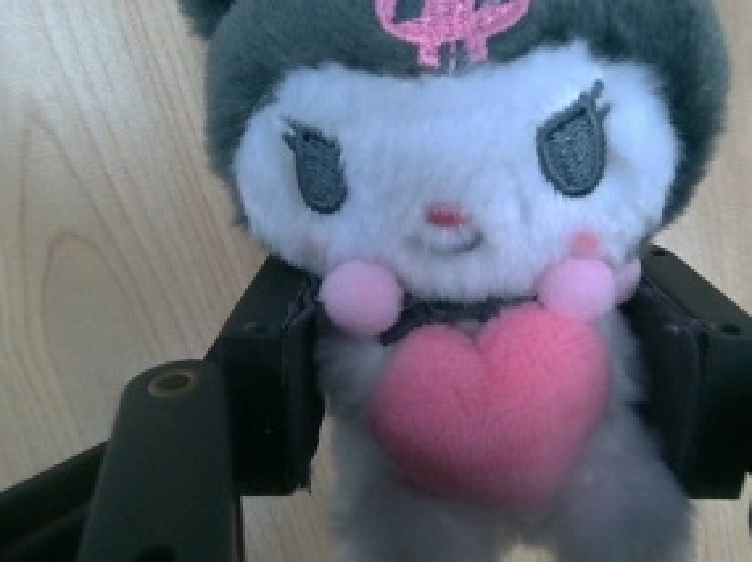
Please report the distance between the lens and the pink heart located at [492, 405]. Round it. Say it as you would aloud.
seven centimetres
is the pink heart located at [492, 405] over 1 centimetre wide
yes
